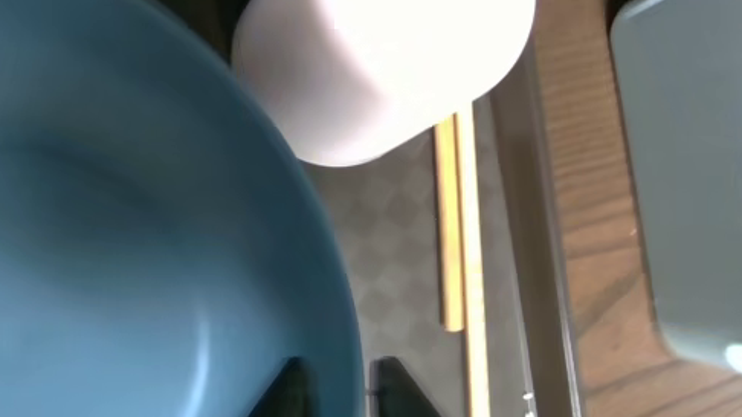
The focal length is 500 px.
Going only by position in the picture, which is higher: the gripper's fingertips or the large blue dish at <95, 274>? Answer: the large blue dish at <95, 274>
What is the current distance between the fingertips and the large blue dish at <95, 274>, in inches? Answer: 3.9 inches
